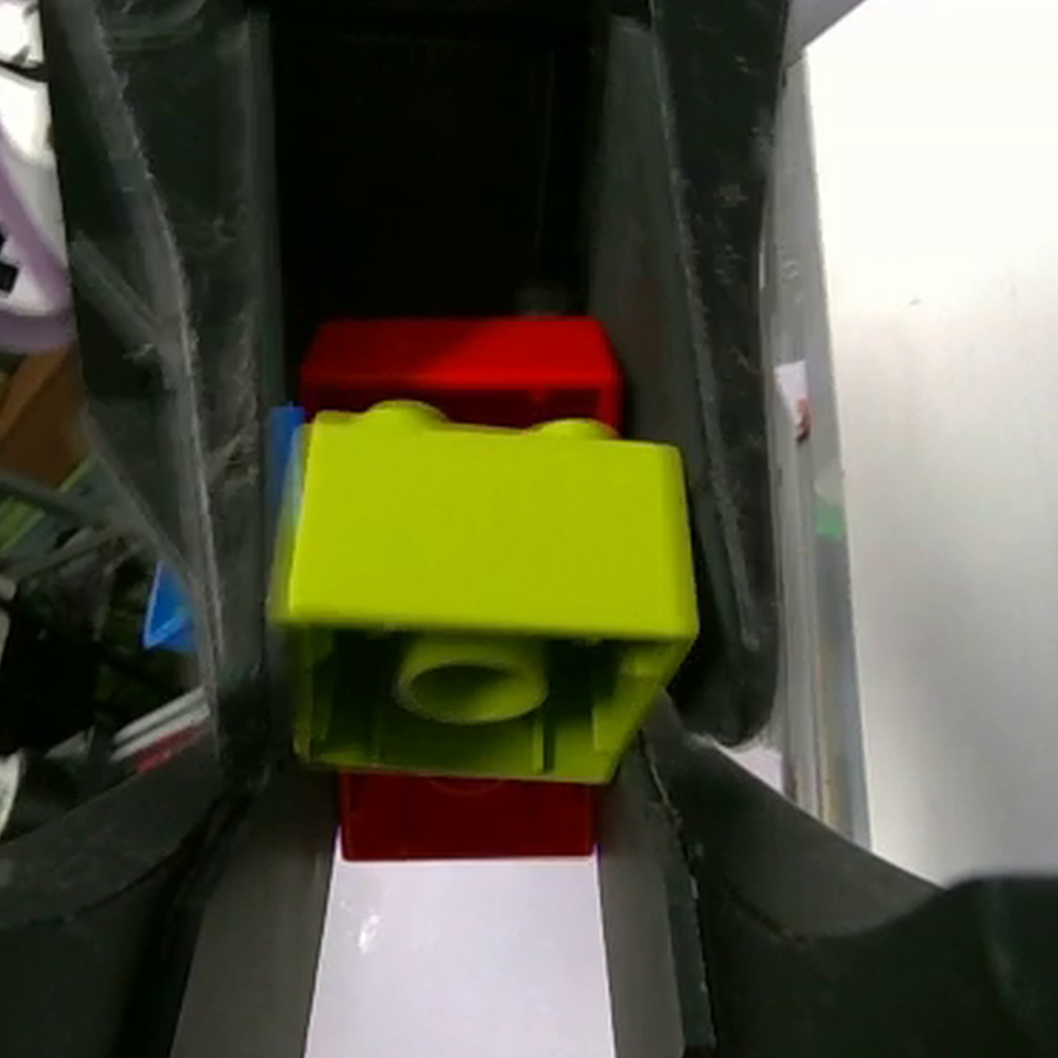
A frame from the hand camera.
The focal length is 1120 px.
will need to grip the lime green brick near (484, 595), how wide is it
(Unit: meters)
Approximately 0.033 meters.
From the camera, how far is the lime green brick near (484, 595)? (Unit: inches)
I'd estimate 3.5 inches.
